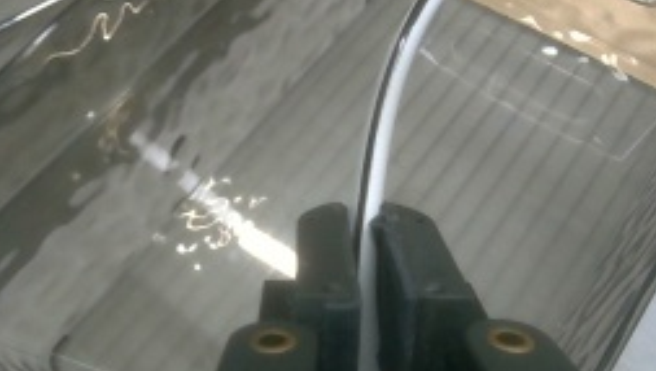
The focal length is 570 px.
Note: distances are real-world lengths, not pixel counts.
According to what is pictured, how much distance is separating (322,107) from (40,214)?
13.0 cm

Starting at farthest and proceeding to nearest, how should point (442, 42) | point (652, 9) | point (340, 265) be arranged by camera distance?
point (442, 42)
point (652, 9)
point (340, 265)

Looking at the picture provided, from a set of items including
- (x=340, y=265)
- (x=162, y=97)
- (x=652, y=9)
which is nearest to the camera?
(x=340, y=265)

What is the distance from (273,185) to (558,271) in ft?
0.387

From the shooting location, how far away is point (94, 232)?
19.5 centimetres

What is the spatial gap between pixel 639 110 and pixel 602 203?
5.0cm

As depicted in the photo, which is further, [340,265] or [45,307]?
[45,307]

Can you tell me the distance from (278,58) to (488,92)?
0.311 ft

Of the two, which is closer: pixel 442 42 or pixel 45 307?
pixel 45 307

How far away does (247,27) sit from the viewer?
20.9 cm

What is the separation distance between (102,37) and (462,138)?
14.9 cm

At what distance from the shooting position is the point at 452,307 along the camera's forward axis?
0.251ft

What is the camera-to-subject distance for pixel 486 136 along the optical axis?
24.5cm

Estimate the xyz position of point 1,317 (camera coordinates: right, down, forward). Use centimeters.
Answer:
(-10.5, 4.2, 17.4)

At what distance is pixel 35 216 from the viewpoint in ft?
0.542

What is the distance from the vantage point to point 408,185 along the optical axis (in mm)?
236

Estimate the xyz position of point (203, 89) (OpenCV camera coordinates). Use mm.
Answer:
(-45, -35, 205)

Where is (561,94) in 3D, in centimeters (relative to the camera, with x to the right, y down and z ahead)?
(10.3, -4.0, 25.3)

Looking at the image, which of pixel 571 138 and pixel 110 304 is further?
pixel 571 138

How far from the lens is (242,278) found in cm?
22.1

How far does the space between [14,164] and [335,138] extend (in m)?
0.126

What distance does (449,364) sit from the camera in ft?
0.246

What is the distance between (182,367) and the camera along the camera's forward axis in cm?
20.7
